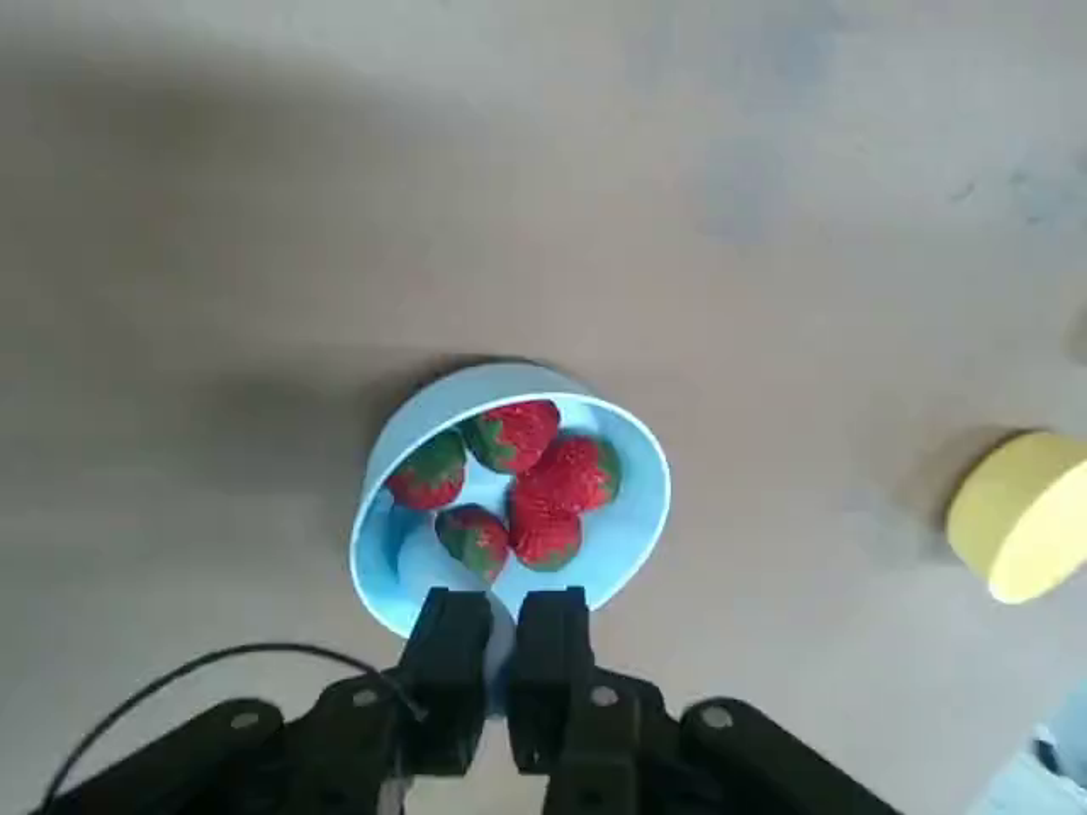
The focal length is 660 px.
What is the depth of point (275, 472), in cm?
24.0
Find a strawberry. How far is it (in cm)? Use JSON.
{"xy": [506, 437], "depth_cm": 23.0}
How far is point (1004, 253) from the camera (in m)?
0.334
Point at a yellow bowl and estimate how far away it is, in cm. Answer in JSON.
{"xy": [1016, 517], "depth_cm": 38.3}
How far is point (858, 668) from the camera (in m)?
0.507
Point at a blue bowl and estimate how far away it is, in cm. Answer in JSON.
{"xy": [398, 556], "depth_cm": 24.2}
